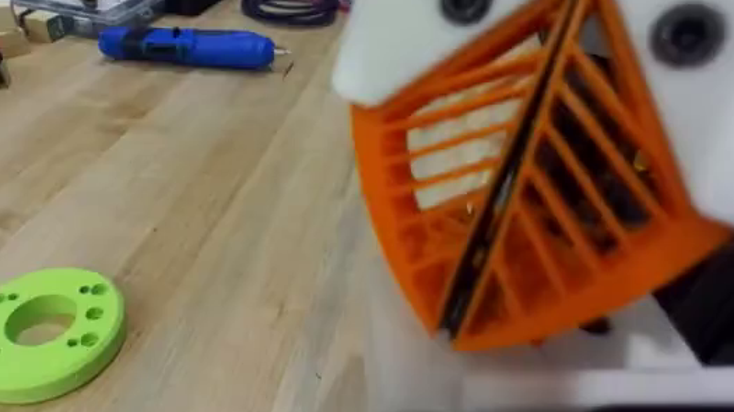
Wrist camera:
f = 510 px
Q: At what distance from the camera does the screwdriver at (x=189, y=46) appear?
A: 0.592 meters
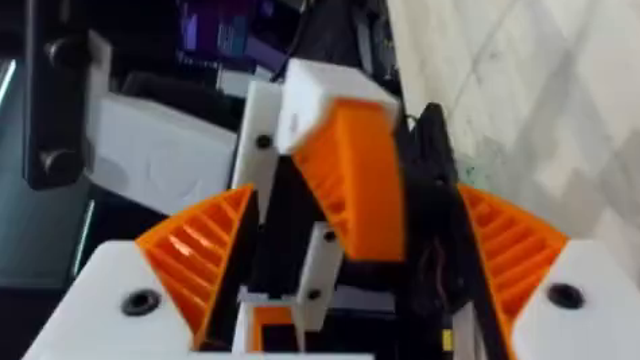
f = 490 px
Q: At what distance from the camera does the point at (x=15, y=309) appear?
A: 1.649 meters
